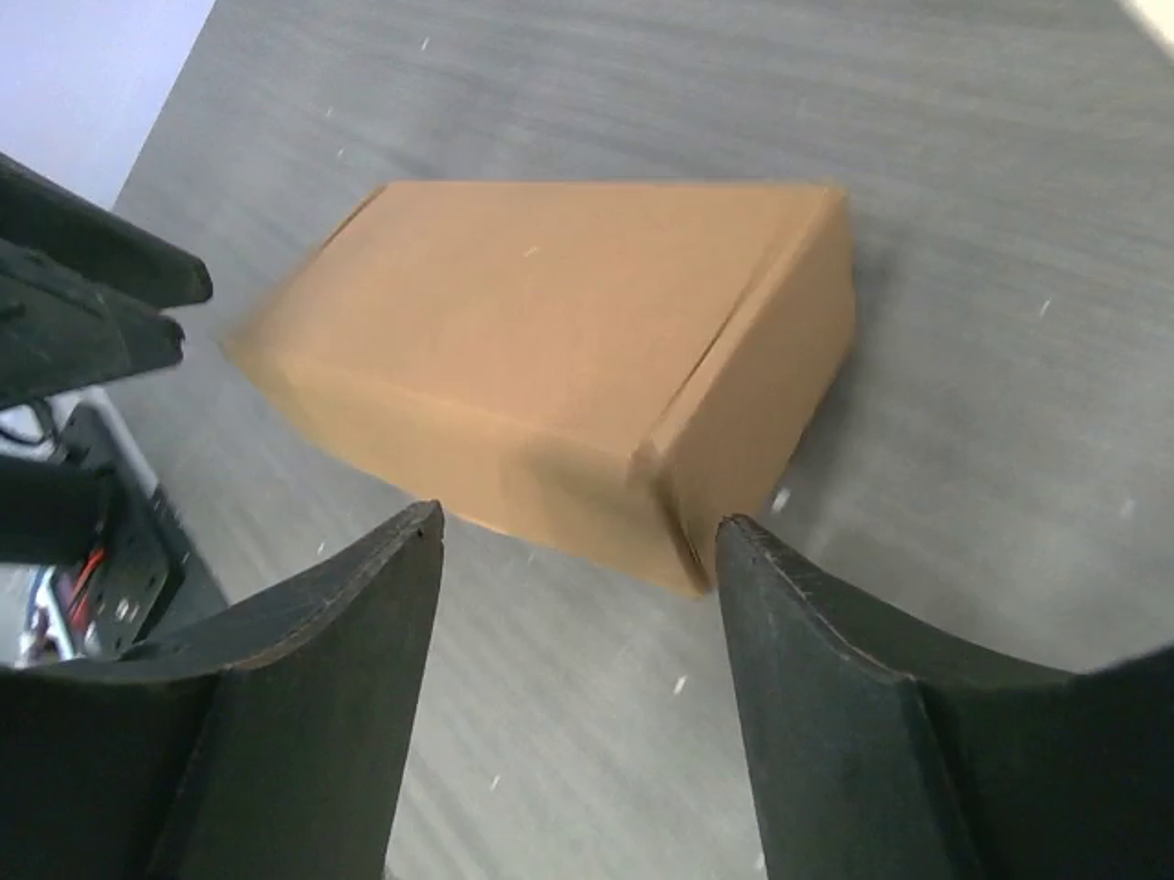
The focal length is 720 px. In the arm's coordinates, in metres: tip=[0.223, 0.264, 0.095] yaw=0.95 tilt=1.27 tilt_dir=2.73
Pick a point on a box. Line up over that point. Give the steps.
Box: at (589, 365)
Where the gripper would land: (620, 539)
Offset right in the image: about 0.005 m (measured in the arm's xy plane; from this camera angle, the point appears left of the landing spot)
Offset up in the image: about 0.034 m
Image right, in the arm's axes = (cos(yaw), sin(yaw)) = (cos(0.95), sin(0.95)) = (0.582, 0.813)
Image up, in the arm's axes = (-sin(yaw), cos(yaw)) = (-0.813, 0.582)
Move = offset right * image right + offset up * image up = 0.005 * (0.582, 0.813) + 0.034 * (-0.813, 0.582) = (-0.025, 0.024) m
New position = tip + move = (0.223, 0.264) + (-0.025, 0.024) = (0.198, 0.288) m
Distance to move = sqrt((-0.025)^2 + 0.024^2) = 0.035 m
Lined up already (within 0.02 m)? 0.035 >= 0.02, so no
